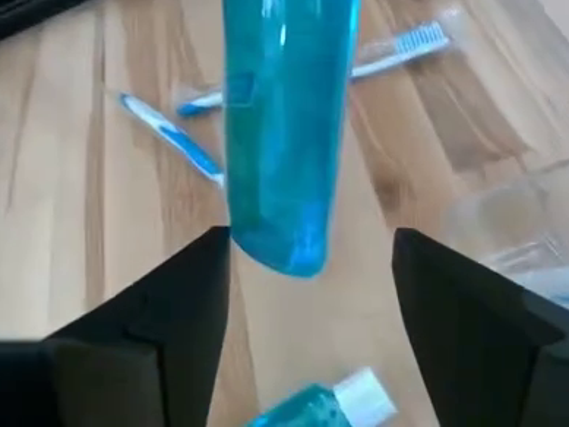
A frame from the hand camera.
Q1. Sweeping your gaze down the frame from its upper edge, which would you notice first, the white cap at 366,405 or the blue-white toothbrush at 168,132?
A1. the blue-white toothbrush

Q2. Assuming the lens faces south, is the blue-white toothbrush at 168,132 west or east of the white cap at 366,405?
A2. east

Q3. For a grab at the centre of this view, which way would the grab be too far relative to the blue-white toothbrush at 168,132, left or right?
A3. right

